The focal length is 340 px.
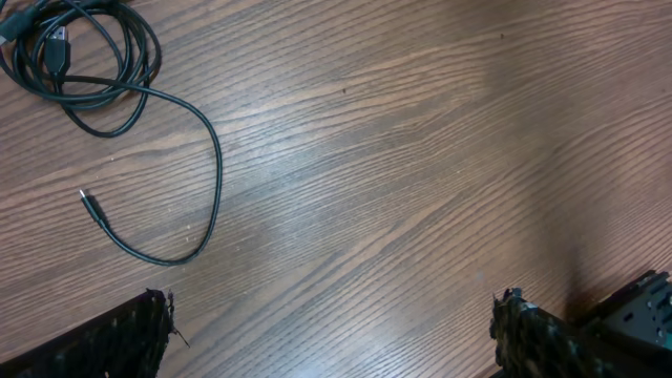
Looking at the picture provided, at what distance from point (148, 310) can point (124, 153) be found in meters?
0.263

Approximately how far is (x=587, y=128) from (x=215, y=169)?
1.497ft

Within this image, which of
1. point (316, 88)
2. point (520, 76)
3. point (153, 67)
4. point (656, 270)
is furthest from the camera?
point (656, 270)

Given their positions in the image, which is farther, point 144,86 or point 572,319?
point 572,319

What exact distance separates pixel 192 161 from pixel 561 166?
427mm

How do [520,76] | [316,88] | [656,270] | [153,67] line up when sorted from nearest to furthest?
[153,67], [316,88], [520,76], [656,270]

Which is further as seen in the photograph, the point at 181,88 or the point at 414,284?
the point at 414,284

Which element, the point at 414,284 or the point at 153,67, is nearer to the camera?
the point at 153,67

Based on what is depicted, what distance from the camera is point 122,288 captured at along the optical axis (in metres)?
0.294

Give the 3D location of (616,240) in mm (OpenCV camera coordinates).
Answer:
(364, 67, 440)

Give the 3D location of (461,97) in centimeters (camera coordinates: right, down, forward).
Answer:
(14.3, -10.6, 39.1)

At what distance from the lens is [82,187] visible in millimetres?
290

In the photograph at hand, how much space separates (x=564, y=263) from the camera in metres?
0.416

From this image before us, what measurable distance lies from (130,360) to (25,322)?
0.946 feet

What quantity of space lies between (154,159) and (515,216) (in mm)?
390

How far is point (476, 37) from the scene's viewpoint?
1.312 feet

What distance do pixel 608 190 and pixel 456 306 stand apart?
264mm

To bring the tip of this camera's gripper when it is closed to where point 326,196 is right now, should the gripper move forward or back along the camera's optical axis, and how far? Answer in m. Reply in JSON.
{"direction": "forward", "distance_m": 0.249}

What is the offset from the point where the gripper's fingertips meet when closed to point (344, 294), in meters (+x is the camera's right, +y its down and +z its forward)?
(0.009, 0.072, 0.249)

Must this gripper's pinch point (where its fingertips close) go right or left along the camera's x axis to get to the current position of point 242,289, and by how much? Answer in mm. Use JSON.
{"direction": "left", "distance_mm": 88}

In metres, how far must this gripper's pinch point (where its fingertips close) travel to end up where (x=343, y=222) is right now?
0.252

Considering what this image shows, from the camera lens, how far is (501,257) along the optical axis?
39.3 cm

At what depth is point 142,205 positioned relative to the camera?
0.301 metres

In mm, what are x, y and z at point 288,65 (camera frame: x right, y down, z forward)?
(-49, -124, 341)

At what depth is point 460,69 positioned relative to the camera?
392mm

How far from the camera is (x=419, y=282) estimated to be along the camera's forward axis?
0.365 m

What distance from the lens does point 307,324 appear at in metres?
0.333
